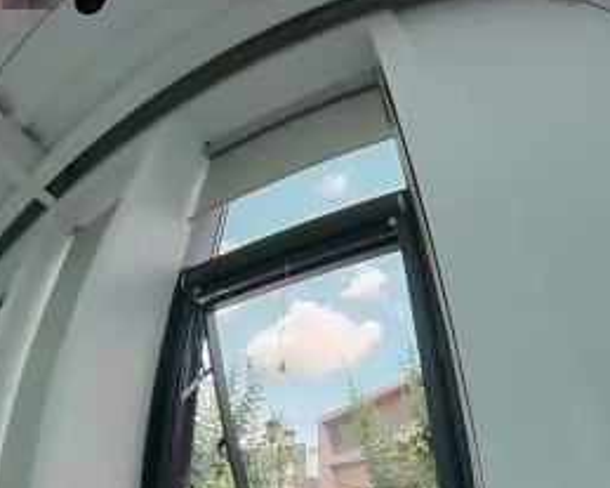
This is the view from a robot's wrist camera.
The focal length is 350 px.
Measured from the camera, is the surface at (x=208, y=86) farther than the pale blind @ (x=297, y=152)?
yep
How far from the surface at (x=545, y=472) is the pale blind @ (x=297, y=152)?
About 1119 mm, straight-line.
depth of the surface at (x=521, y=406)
That's 254 mm.
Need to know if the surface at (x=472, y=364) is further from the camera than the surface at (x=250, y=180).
nope
